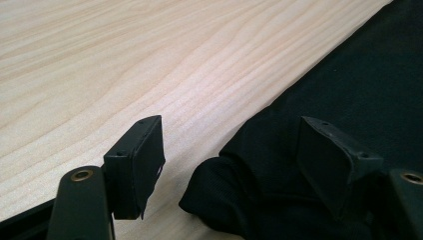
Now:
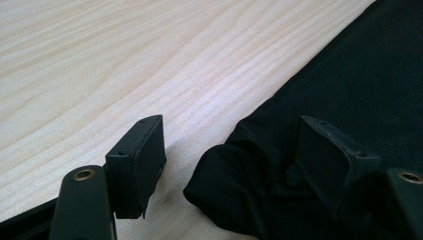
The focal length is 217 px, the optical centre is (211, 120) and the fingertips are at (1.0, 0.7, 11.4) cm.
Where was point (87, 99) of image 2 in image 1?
[94, 105]
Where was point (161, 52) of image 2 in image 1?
[165, 62]
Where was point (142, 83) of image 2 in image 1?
[147, 92]
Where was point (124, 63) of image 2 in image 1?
[129, 71]
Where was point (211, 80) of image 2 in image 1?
[213, 92]
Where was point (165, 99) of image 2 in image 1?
[169, 108]
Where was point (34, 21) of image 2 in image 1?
[37, 23]
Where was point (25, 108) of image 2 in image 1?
[32, 112]
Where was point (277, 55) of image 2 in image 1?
[273, 70]
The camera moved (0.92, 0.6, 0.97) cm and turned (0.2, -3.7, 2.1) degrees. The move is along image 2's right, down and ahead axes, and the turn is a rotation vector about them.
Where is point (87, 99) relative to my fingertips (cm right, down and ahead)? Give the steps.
In image 1: (94, 105)
Lens distortion: small
With the camera's turn undone = (94, 105) rotated by (-0.2, 3.7, -2.1) degrees = (111, 110)
Shift in x = 111 − 87 = 24 px
Pixels from centre = 111 − 211 = -100 px
Depth = (focal length × move right − pixels from centre × move ahead) / shift = (217 × 0.92 − (-100) × 0.97) / 24 = (199.64 − (-97)) / 24 = 296.64 / 24 = 12.4 cm
Right of the camera = (x − centre x) × depth / focal length = (87 − 211) × 12.4 / 217 = -7.1 cm
Down from the camera = (y − centre y) × depth / focal length = (99 − 120) × 12.4 / 217 = -1.2 cm
Offset = (right, down, depth) − fingertips = (-7.1, -1.2, 12.4) − (1.0, 0.7, 11.4) = (-8.1, -1.9, 1.0) cm
Between the fingers? no
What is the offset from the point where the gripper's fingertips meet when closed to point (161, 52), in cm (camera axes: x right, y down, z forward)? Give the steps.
In image 1: (165, 62)
Lens distortion: small
With the camera's turn undone = (165, 62) rotated by (-0.2, 3.7, -2.1) degrees = (177, 65)
Shift in x = 177 − 161 = 16 px
Pixels from centre = 177 − 211 = -34 px
Depth = (focal length × move right − pixels from centre × move ahead) / shift = (217 × 0.92 − (-34) × 0.97) / 16 = (199.64 − (-32.98)) / 16 = 232.62 / 16 = 14.5 cm
Right of the camera = (x − centre x) × depth / focal length = (161 − 211) × 14.5 / 217 = -3.3 cm
Down from the camera = (y − centre y) × depth / focal length = (52 − 120) × 14.5 / 217 = -4.5 cm
Offset = (right, down, depth) − fingertips = (-3.3, -4.5, 14.5) − (1.0, 0.7, 11.4) = (-4.3, -5.2, 3.1) cm
Between the fingers? no
